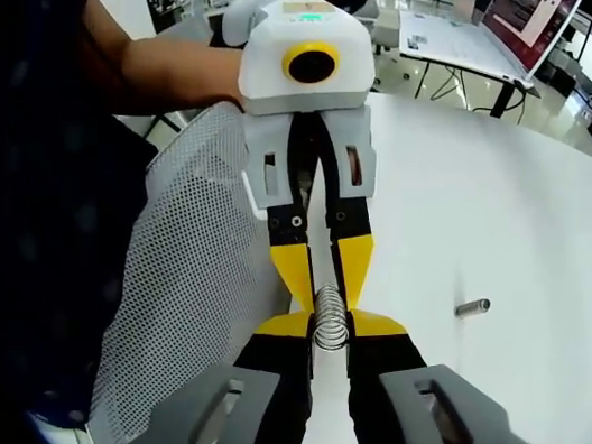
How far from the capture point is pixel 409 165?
0.328 m

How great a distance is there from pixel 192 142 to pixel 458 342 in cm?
34.1

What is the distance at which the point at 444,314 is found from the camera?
0.725 ft

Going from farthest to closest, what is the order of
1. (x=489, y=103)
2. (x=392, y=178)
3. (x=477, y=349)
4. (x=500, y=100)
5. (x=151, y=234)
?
1. (x=489, y=103)
2. (x=500, y=100)
3. (x=392, y=178)
4. (x=477, y=349)
5. (x=151, y=234)

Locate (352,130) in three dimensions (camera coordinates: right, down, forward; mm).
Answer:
(34, -56, 136)

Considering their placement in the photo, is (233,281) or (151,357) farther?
(233,281)

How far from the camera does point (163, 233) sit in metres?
0.171

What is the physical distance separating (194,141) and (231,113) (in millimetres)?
47

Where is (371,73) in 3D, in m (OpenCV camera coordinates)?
(0.039, -0.080, 0.106)

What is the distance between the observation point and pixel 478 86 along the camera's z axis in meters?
1.691

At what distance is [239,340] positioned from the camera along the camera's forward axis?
0.785 ft

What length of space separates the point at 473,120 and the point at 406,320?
1.441 feet

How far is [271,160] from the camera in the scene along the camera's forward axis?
13.6 cm

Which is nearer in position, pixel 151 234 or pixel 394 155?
pixel 151 234

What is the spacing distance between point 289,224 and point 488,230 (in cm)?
30.2

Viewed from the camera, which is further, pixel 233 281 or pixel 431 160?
pixel 431 160

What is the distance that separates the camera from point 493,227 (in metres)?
0.259

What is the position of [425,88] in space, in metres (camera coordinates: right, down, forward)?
(1.160, -1.228, 1.692)

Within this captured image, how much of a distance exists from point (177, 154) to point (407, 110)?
420 millimetres

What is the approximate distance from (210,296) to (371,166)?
0.183 m

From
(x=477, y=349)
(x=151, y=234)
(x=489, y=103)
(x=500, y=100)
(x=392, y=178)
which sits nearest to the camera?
(x=151, y=234)

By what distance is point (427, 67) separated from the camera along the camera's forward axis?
185.6 centimetres

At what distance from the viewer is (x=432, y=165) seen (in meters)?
0.324
